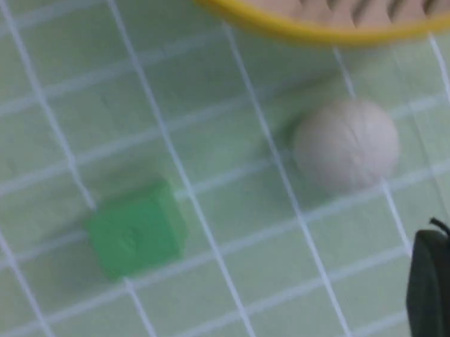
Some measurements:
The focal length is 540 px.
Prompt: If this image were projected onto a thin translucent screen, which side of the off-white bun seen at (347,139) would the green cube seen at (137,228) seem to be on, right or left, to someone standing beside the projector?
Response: left

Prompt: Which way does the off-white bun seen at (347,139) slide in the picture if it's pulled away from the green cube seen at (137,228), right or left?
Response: right

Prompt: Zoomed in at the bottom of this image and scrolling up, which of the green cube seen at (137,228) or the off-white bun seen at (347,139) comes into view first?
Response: the green cube

